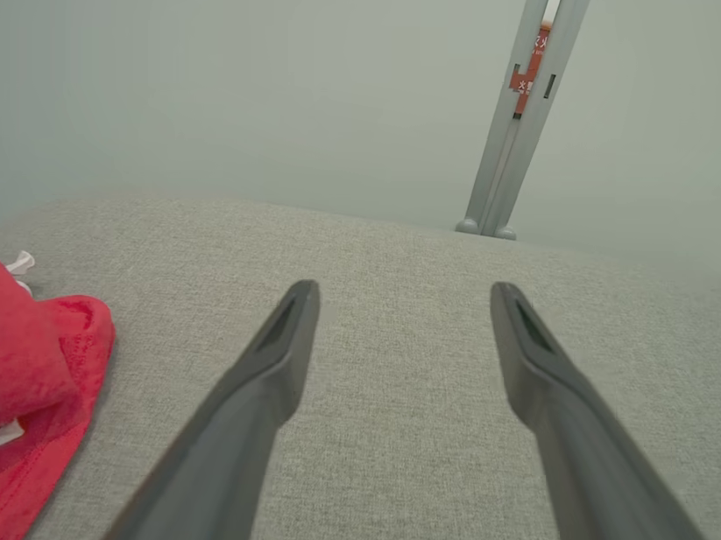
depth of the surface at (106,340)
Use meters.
approximately 0.241 m
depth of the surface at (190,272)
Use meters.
approximately 0.324 m
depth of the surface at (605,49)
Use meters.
approximately 0.583 m
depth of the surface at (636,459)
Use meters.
approximately 0.059 m
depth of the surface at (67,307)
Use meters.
approximately 0.265 m
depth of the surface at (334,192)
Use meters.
approximately 0.750 m
